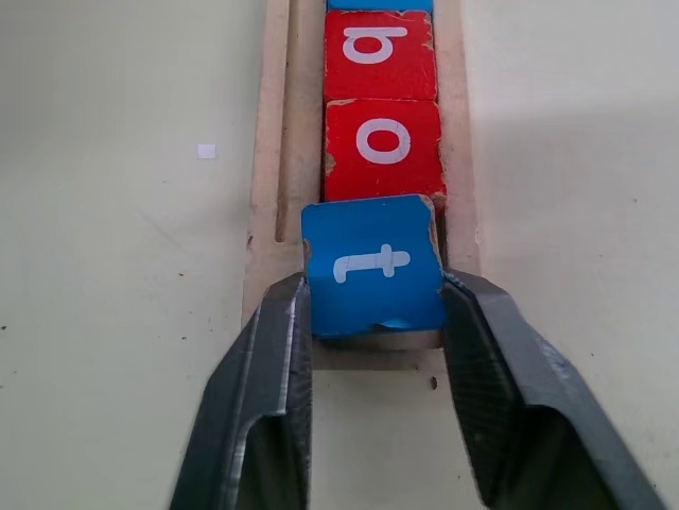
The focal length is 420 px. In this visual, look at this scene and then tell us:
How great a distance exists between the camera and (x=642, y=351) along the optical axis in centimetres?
11.3

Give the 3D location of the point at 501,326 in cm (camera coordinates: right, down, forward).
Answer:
(2.8, 1.2, 6.9)

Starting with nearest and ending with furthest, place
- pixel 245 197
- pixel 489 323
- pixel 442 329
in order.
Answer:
pixel 489 323, pixel 442 329, pixel 245 197

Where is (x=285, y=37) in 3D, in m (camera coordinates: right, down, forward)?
(-0.015, -0.067, 0.129)

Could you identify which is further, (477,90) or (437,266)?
(477,90)

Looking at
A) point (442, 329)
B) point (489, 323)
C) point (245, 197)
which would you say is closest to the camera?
point (489, 323)

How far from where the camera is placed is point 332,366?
10.2cm

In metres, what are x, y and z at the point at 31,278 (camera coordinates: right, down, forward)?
(-0.083, 0.007, 0.113)

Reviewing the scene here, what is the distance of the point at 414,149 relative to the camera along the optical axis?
0.113m

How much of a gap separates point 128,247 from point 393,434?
0.086 m

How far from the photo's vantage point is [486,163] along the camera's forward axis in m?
0.126

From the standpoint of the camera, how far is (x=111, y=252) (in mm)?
117

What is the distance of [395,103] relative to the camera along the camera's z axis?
0.381 feet

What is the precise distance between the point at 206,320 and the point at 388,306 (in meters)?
0.051

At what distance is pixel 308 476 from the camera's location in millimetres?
68

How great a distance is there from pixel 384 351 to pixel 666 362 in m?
0.079

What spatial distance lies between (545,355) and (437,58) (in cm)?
9.7

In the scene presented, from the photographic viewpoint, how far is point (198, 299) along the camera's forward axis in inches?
4.49

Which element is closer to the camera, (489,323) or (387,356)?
(489,323)

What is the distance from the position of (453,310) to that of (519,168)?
0.064m

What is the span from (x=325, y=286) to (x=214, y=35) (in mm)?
95

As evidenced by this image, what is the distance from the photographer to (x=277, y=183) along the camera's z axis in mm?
118
